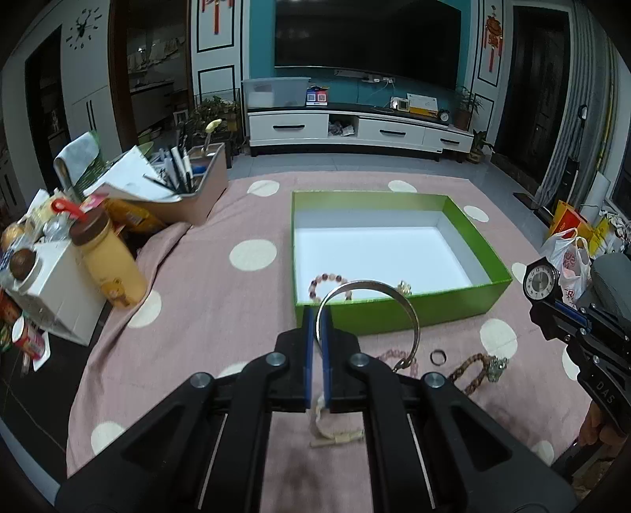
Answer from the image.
### What's the depth to pixel [343, 325]?
A) 12.3 cm
B) 24.1 cm
B) 24.1 cm

### What's the depth to pixel [223, 80]?
A) 153.1 cm
B) 36.9 cm
C) 75.1 cm
A) 153.1 cm

### What's the depth to pixel [394, 63]?
A) 153.3 cm
B) 315.2 cm
C) 219.8 cm
A) 153.3 cm

### What's the depth to pixel [349, 349]?
A) 4.2 cm
B) 8.8 cm
C) 1.0 cm
D) 2.0 cm
B) 8.8 cm

### What's the depth to pixel [519, 299]?
A) 62.0 cm
B) 129.9 cm
C) 29.5 cm
D) 14.1 cm
C) 29.5 cm

### What's the depth to pixel [213, 161]?
A) 41.8 cm
B) 80.6 cm
C) 155.4 cm
D) 21.7 cm
A) 41.8 cm

